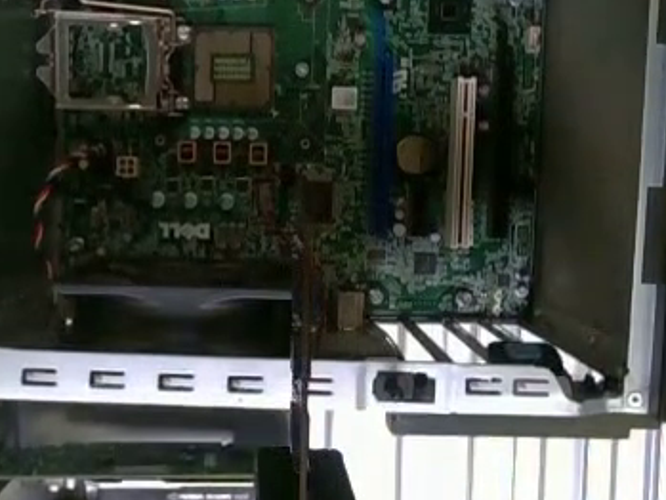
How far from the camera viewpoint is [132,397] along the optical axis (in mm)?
236

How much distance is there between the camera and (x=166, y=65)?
0.373m

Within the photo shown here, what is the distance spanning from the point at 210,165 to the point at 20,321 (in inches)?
5.81

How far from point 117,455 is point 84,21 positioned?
21.3 centimetres

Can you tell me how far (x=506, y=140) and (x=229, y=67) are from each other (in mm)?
146

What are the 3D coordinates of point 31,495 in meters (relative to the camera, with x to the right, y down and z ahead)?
(-0.166, 0.135, 0.400)

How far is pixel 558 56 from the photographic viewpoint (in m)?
0.382

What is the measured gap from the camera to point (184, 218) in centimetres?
38.7

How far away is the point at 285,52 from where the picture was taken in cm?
38.5

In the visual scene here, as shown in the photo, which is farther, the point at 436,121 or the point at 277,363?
the point at 436,121

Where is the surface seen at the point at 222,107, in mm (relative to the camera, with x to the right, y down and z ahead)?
(-57, -73, 381)

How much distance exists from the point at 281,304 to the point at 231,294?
0.061 feet

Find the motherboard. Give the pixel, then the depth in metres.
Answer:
[264, 155], 0.382 metres

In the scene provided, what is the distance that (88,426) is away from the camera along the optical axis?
40.4cm

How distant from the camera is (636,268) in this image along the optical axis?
0.256 metres

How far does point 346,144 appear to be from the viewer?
39.2cm

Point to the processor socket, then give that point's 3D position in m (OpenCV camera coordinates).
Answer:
[235, 62], at (-0.050, -0.096, 0.381)

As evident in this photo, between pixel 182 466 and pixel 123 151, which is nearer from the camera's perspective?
pixel 182 466

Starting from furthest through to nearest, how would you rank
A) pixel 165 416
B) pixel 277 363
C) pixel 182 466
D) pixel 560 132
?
pixel 165 416, pixel 560 132, pixel 182 466, pixel 277 363
